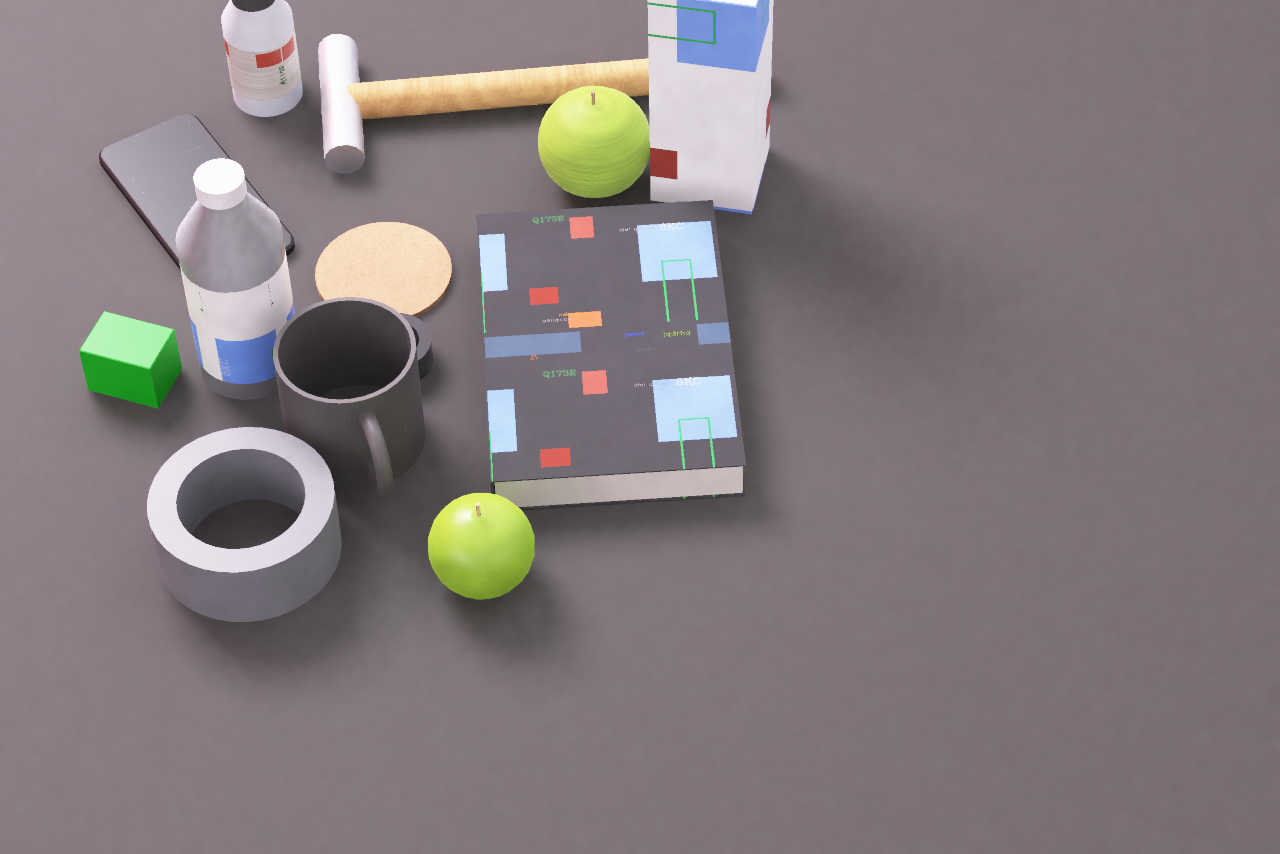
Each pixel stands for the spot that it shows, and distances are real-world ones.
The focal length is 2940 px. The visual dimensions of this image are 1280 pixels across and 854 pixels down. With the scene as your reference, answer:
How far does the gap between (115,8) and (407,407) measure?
48.5 cm

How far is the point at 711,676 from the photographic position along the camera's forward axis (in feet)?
5.587

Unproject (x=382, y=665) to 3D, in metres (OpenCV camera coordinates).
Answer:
(-0.150, 0.139, 1.711)

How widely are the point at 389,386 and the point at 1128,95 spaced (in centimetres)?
59.0

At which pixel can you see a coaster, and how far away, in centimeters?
(386,267), 191.2 centimeters

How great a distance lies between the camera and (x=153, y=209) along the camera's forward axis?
1.944 metres

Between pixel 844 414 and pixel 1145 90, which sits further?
pixel 1145 90

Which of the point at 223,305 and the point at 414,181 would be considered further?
the point at 414,181

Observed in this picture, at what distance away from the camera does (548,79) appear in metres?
1.997

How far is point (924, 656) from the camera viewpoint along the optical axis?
5.611 ft

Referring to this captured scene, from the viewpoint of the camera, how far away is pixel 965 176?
6.448ft

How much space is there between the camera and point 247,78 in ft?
6.517

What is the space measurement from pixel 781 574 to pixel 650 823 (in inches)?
7.51

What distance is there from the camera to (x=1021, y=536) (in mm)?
1767

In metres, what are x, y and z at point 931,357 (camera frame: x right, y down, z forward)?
(0.184, -0.044, 1.861)

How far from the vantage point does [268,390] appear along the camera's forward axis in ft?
6.048

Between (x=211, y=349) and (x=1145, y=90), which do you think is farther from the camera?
(x=1145, y=90)

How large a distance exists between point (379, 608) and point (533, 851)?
7.62 inches
